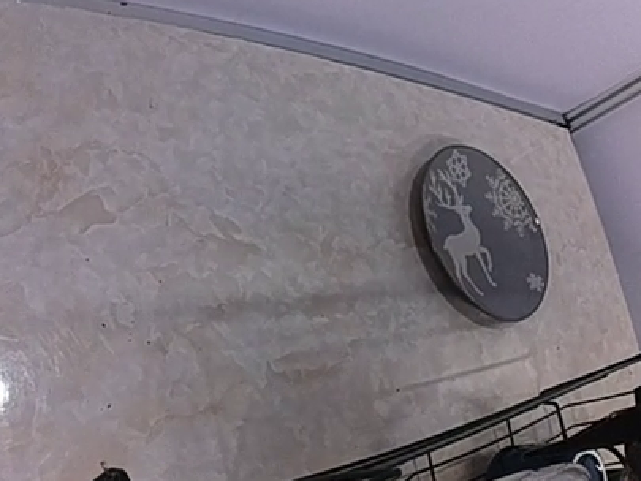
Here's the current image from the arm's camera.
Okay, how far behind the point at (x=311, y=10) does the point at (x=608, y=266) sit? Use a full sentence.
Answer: Seen from the camera, the point at (x=608, y=266) lies further off than the point at (x=311, y=10) by about 226 millimetres.
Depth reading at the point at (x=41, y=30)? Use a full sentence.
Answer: In camera coordinates, the point at (x=41, y=30) has a depth of 407 millimetres.
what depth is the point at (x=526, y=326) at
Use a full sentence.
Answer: In this image, the depth of the point at (x=526, y=326) is roughly 619 millimetres.
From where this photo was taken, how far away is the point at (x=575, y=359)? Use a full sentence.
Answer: Looking through the camera, the point at (x=575, y=359) is about 655 millimetres away.
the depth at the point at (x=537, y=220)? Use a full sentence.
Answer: As far as I can tell, the point at (x=537, y=220) is 674 millimetres from the camera.
